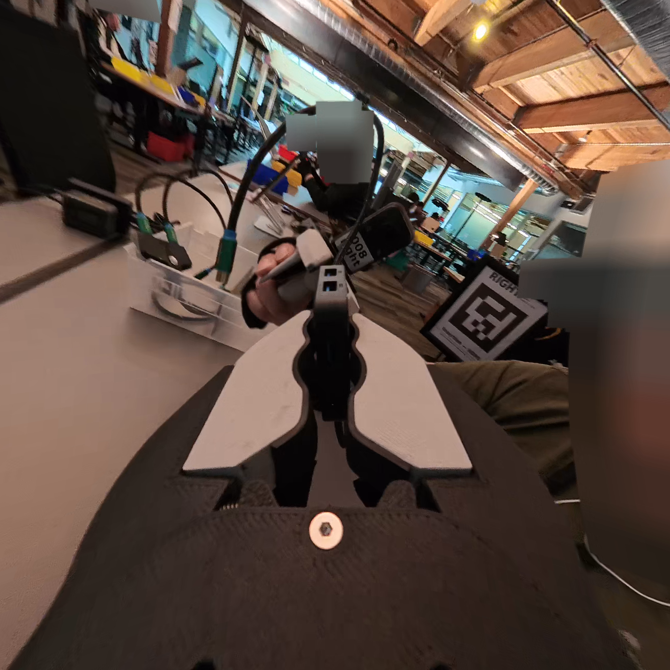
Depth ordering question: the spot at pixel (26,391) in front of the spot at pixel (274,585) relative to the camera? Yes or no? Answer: No.
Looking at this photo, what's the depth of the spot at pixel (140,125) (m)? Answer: 3.372 m.
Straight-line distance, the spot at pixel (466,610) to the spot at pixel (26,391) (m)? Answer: 0.421 m.
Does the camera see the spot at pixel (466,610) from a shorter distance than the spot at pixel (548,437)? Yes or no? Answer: Yes.
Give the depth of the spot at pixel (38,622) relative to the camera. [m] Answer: 0.187 m.
